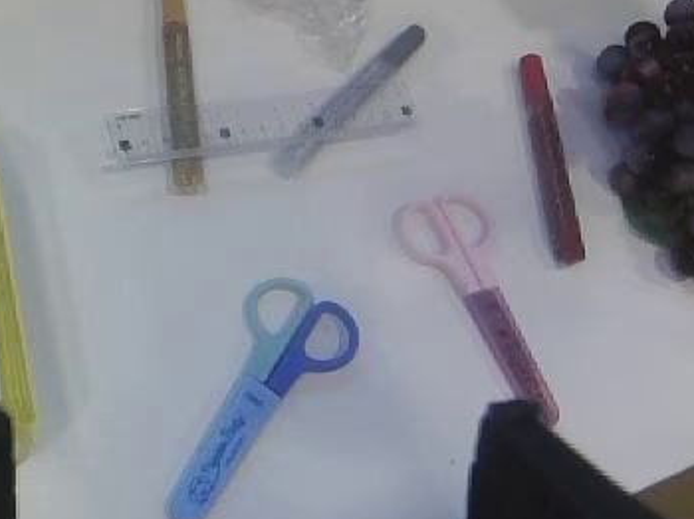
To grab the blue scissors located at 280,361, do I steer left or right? right
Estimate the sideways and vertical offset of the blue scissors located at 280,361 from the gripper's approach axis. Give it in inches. right by 0.8 in, down by 5.5 in
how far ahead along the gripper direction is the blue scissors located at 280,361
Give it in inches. 10.7 in
